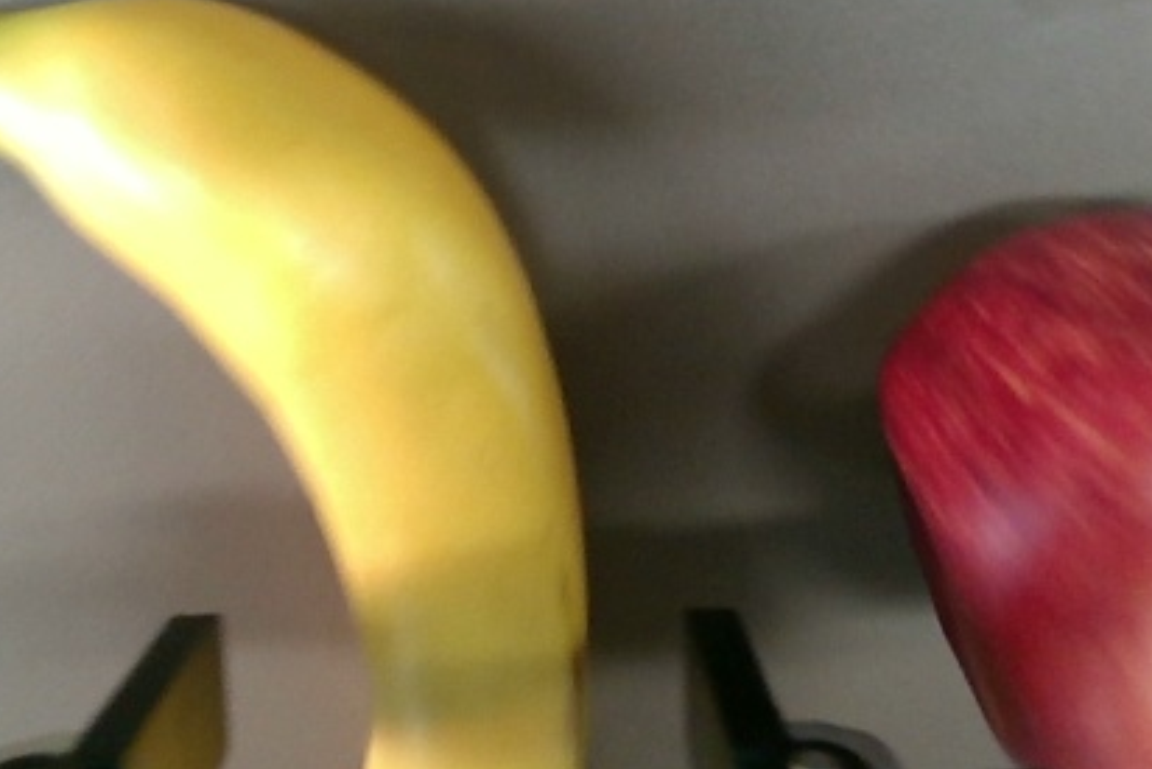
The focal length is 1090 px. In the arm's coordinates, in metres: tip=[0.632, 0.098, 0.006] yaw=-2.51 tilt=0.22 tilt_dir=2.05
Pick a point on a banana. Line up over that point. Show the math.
Banana: at (272, 194)
Going straight down, the gripper lands at: (457, 659)
Error right in the picture ≈ -0.018 m
Error up in the picture ≈ 0.076 m
Picture right, in the arm's axes = (cos(yaw), sin(yaw)) = (cos(-2.51), sin(-2.51)) = (-0.807, -0.590)
Picture up, in the arm's axes = (-sin(yaw), cos(yaw)) = (0.590, -0.807)
Move = error right × picture right + error up × picture up = -0.018 × (-0.807, -0.590) + 0.076 × (0.590, -0.807) = (0.059, -0.051) m
Goal = tip + move = (0.632, 0.098) + (0.059, -0.051) = (0.691, 0.047) m
Length of the move = √(0.059² + (-0.051)²) = 0.078 m
Already lined up (within 0.02 m)? 0.078 ≥ 0.02, so no
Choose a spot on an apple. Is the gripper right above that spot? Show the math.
Apple: at (1147, 406)
Going straight down, the gripper lands at: (457, 659)
Error right in the picture ≈ 0.076 m
Error up in the picture ≈ 0.058 m
Picture right, in the arm's axes = (cos(yaw), sin(yaw)) = (cos(-2.51), sin(-2.51)) = (-0.807, -0.590)
Picture up, in the arm's axes = (-sin(yaw), cos(yaw)) = (0.590, -0.807)
Move = error right × picture right + error up × picture up = 0.076 × (-0.807, -0.590) + 0.058 × (0.590, -0.807) = (-0.027, -0.092) m
Goal = tip + move = (0.632, 0.098) + (-0.027, -0.092) = (0.605, 0.006) m
Length of the move = √((-0.027)² + (-0.092)²) = 0.096 m
Lined up (within 0.02 m)? 0.096 ≥ 0.02, so no
